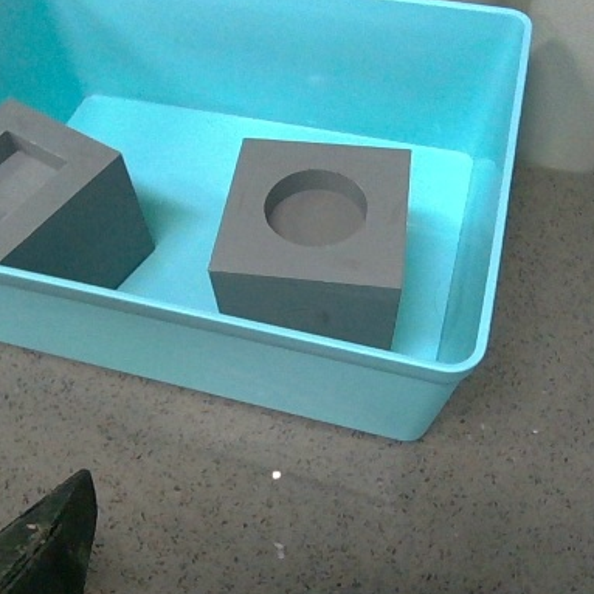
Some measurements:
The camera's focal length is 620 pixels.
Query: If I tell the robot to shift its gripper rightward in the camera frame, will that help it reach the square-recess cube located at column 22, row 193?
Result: No.
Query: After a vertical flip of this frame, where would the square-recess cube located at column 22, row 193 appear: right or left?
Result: Left.
